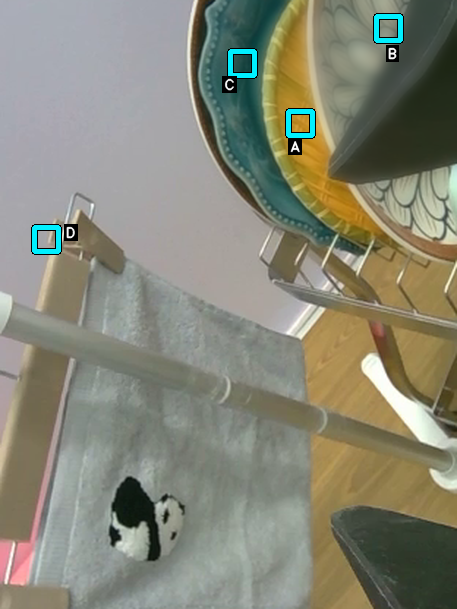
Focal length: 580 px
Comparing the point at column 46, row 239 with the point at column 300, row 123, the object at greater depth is the point at column 46, row 239.
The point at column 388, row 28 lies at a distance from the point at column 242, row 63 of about 9 centimeters.
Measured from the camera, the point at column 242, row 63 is 34 centimeters away.
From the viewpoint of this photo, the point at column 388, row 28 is 30 centimeters away.
